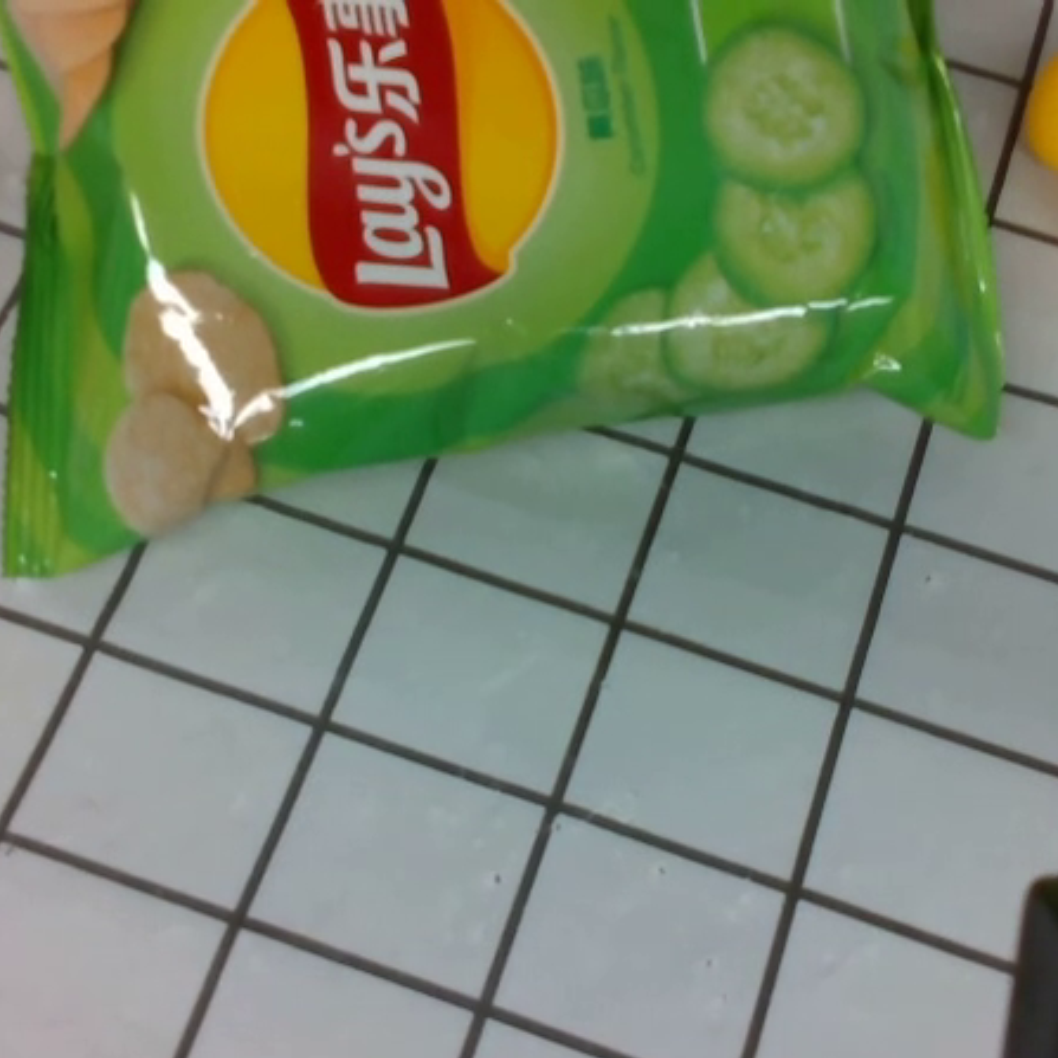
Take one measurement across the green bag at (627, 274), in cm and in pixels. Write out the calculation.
Physical size: about 19.3 cm
Endpoints: (23, 287), (991, 267)
Apparent size = sqrt((991 - 23)^2 + (287 - 267)^2) = 968 px
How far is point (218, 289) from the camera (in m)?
0.257
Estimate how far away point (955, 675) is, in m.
0.288
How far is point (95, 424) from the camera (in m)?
0.269
